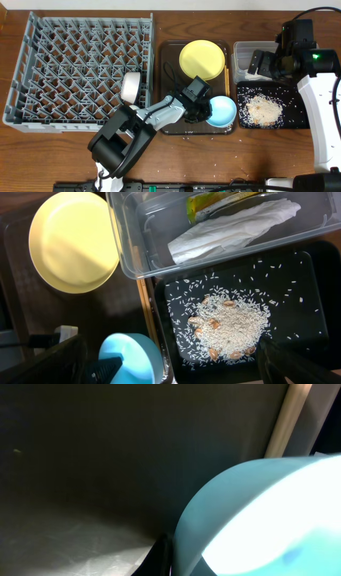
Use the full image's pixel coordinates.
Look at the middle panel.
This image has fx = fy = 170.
How much should the claw move across and up or down to aim at the yellow-green wrapper at pixel (214, 203) in centimetres? Answer in JSON. Use signs: + is right and up.

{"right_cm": 6.8, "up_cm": 7.9}

What's the distance between the gripper's fingertips and the black tray at pixel (298, 288) in centimetres? Answer in JSON.

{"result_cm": 28.4}

distance left right from fingers to the white napkin at pixel (229, 226) in centimetres? Answer in JSON. Positive means right.

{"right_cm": 9.2}

how far is the white napkin at pixel (229, 226) in front of gripper along the direction its pointing
(in centimetres) Answer in JSON.

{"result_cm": 20.9}

Tell me the along-axis distance from the gripper's tips to the yellow-green wrapper at pixel (214, 203). (in centimetres) Answer in JSON.

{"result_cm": 22.6}

